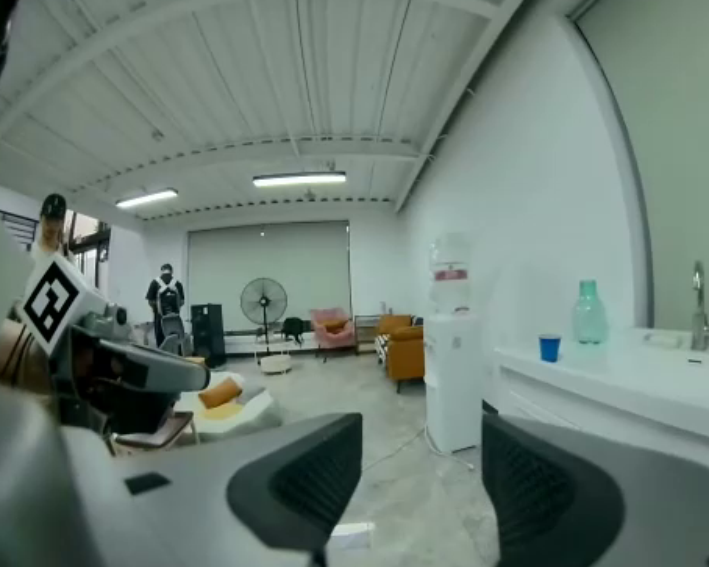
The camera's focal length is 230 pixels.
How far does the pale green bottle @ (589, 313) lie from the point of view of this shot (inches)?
22.4
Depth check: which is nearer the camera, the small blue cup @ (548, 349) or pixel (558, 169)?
small blue cup @ (548, 349)
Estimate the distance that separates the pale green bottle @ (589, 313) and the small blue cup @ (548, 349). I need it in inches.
12.0
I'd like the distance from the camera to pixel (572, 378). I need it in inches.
13.9
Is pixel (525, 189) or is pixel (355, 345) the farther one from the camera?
pixel (355, 345)
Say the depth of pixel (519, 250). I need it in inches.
46.6
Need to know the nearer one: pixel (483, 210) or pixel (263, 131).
pixel (483, 210)
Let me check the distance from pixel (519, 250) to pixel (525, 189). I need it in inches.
14.6
